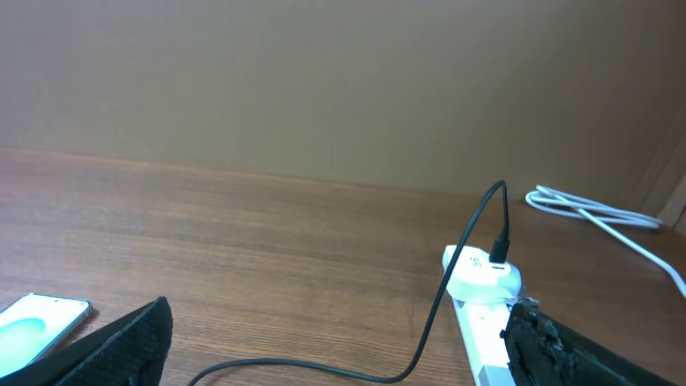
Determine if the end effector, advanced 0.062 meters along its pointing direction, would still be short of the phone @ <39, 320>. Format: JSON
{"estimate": true}
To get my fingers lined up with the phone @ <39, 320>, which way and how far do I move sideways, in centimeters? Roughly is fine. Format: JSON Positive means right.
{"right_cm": -26}
